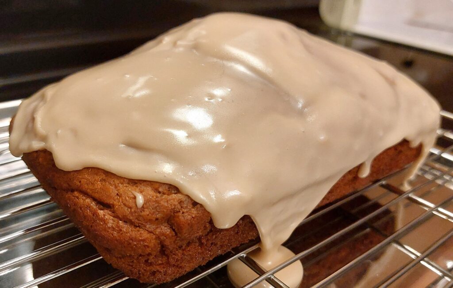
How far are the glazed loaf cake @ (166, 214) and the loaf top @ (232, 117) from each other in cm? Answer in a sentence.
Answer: A string stretched from the glazed loaf cake @ (166, 214) to the loaf top @ (232, 117) would measure 5.7 cm.
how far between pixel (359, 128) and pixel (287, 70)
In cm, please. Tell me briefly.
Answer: Pixel (359, 128) and pixel (287, 70) sit about 5.1 cm from each other.
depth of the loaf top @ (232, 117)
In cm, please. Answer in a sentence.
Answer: The distance from the camera to the loaf top @ (232, 117) is 30.4 cm.
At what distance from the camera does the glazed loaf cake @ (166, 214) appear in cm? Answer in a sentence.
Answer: The glazed loaf cake @ (166, 214) has a depth from the camera of 28.7 cm.
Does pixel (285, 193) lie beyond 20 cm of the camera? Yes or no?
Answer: Yes.
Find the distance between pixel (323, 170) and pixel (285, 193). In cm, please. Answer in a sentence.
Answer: The direct distance between pixel (323, 170) and pixel (285, 193) works out to 3.0 cm.
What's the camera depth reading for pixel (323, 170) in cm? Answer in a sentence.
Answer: In this image, the depth of pixel (323, 170) is roughly 32.4 cm.
